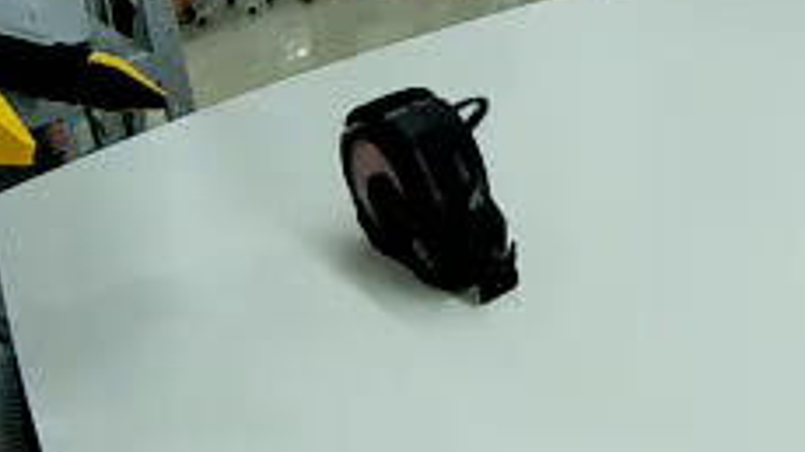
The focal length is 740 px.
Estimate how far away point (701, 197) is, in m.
0.411
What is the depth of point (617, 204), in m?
0.415
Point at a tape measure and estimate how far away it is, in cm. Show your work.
Pixel: (418, 187)
Endpoints: (407, 88), (443, 288)
Size in pixels = √((443 − 407)² + (288 − 88)²) = 203 px
Physical size ≈ 9.7 cm
Depth = focal length × physical size ÷ size in pixels = 740 × 9.7 ÷ 203 = 35.4 cm
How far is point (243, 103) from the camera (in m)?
0.651
